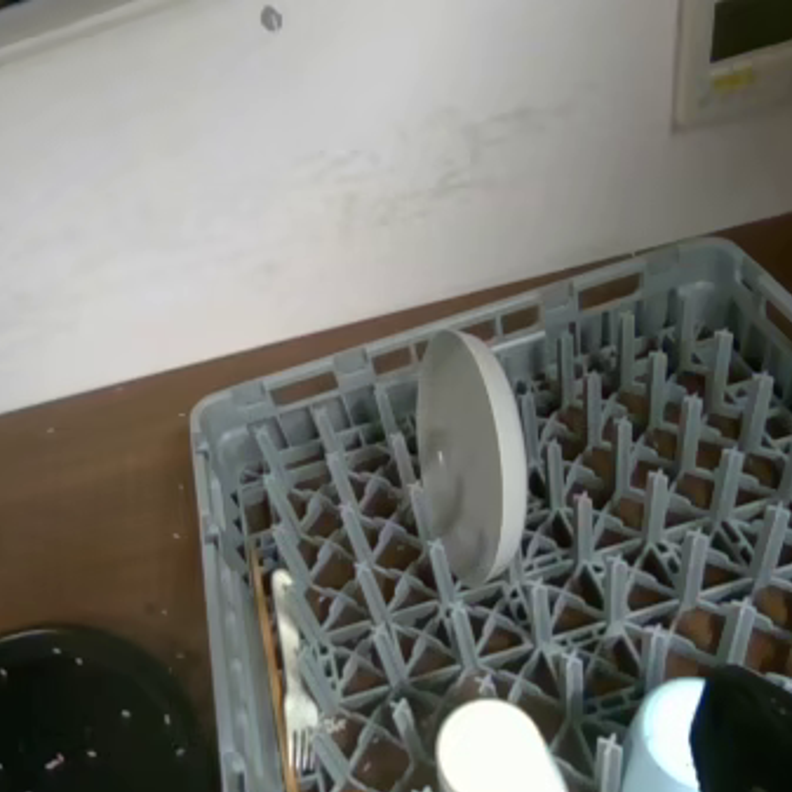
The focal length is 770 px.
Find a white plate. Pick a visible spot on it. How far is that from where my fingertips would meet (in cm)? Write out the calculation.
Where the fingertips would meet: pixel (311, 700), depth ≈ 9.5 cm
White plate: pixel (473, 459), depth ≈ 54.6 cm
Ahead = object depth − fingertip depth = 54.6 − 9.5 = 45.1 cm
Right of the fingertips ≈ 11.5 cm
Down from the fingertips ≈ -0.7 cm
Total distance = √(ahead² + right² + down²) = √(45.1² + 11.5² + (-0.7)²) = 46.5 cm
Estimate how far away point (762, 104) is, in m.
0.710
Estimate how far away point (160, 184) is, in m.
0.737
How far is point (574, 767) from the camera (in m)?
0.482
